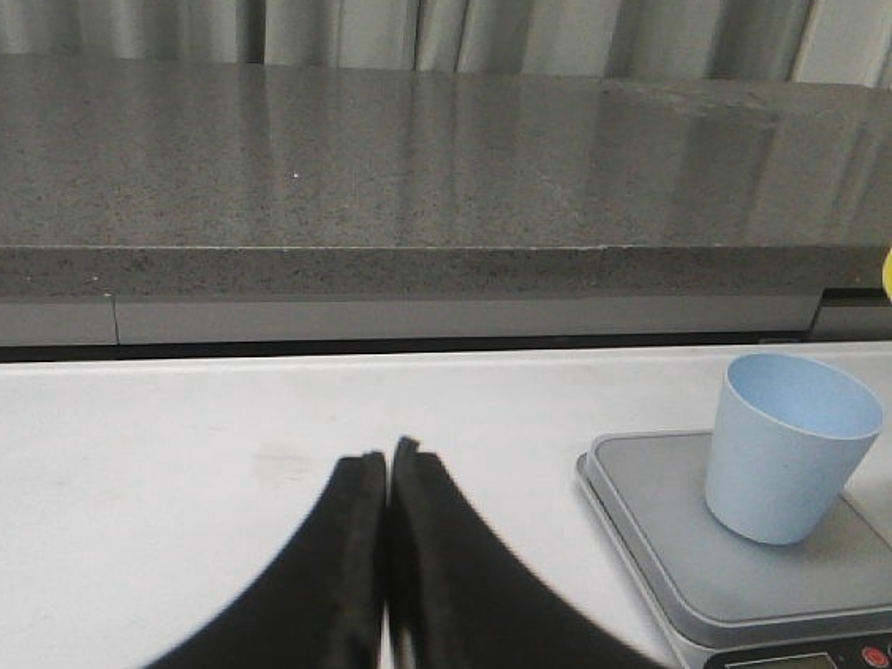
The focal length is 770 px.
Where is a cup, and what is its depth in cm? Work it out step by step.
Location: (794, 459)
Edge pixels: (768, 542), (813, 361)
Apparent size = √((813 − 768)² + (542 − 361)²) = 187 px
Physical size ≈ 9.8 cm
Depth = focal length × physical size ÷ apparent size = 770 × 9.8 ÷ 187 = 40.4 cm
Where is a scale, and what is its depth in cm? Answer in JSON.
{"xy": [782, 628], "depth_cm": 37.2}
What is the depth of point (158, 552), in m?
0.435
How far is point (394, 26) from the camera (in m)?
1.073
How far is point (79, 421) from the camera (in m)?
0.528
